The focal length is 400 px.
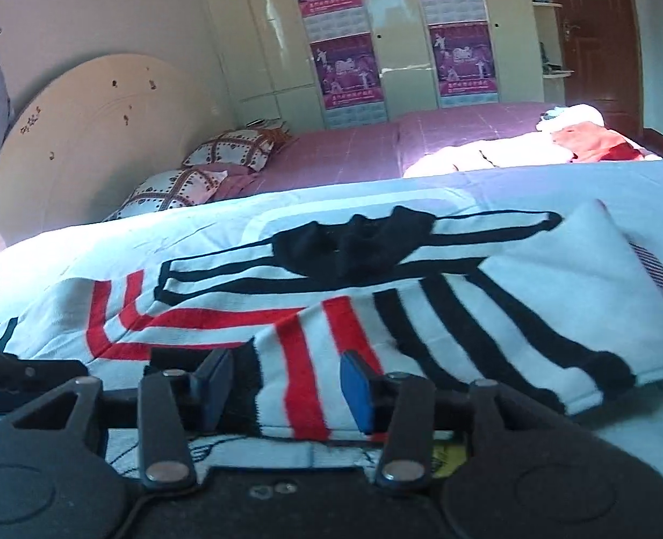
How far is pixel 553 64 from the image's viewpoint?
2434mm

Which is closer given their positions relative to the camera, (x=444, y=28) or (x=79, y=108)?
(x=79, y=108)

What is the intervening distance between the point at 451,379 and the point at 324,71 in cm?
252.2

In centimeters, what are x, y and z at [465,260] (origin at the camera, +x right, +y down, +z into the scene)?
(10.9, -0.7, 31.5)

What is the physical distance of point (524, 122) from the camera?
1475mm

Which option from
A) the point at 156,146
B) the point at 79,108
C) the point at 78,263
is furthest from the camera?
the point at 156,146

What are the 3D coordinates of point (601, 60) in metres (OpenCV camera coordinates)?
(2.229, -1.642, 2.362)

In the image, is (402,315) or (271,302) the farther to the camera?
(271,302)

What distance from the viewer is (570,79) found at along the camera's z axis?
2.499m

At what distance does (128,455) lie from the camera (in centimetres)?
20.0

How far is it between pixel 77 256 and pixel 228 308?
0.337 metres

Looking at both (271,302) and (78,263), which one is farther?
(78,263)

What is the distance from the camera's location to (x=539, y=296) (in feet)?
0.822

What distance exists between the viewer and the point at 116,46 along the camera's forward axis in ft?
4.541

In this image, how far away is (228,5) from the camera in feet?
6.961

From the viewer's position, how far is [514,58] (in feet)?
7.035

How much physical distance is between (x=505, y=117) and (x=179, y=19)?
1.811m

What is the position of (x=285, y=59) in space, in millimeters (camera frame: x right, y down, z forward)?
(-274, -1351, 2332)

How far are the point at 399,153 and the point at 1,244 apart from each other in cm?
136.1

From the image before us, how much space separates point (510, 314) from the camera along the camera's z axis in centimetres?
24.5

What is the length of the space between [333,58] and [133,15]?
4.180 feet

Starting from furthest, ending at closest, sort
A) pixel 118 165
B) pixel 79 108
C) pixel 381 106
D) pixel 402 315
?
pixel 381 106 > pixel 118 165 > pixel 79 108 > pixel 402 315

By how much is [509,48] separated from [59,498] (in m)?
2.797
